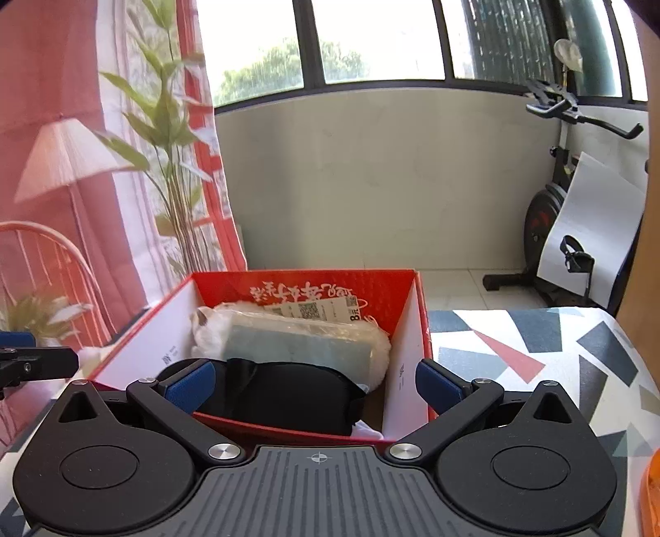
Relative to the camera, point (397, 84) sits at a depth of one hundred thirty-two centimetres.
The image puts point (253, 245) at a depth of one hundred eighty-five centimetres.
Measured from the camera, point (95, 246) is forty-eight centimetres away.
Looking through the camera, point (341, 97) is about one hundred thirty-three centimetres away.
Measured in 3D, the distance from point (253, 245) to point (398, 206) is eighty-nine centimetres.
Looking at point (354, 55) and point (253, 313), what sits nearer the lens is point (253, 313).
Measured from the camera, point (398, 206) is one hundred fifty-six centimetres away.
